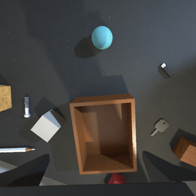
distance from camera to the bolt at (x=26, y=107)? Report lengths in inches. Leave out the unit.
10.8
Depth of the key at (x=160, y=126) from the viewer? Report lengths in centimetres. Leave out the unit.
26.7
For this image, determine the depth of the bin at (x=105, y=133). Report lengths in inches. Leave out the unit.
11.1
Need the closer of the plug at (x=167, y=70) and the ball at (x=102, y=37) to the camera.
ball
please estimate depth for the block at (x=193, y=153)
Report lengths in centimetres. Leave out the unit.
24.3
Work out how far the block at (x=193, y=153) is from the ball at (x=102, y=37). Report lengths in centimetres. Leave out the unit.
30.8
